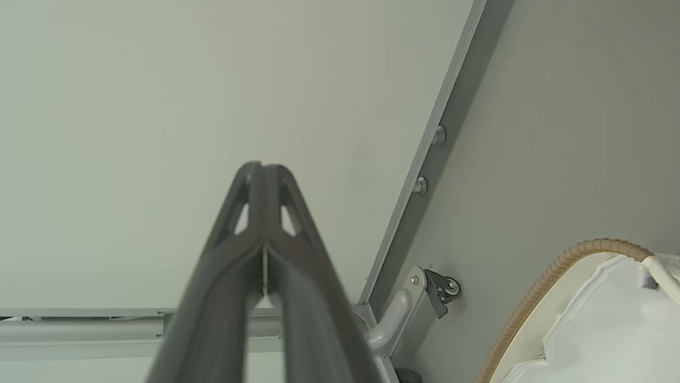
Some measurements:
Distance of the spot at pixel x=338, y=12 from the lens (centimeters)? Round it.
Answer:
62 cm
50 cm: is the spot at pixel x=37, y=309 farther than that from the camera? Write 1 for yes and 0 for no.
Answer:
1
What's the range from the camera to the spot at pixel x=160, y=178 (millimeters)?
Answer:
694 mm
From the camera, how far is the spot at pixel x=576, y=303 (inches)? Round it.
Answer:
19 in
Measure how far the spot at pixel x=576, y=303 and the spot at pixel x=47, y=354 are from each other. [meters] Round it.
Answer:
0.75 m
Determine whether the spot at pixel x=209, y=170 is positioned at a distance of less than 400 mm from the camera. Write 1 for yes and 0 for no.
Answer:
0
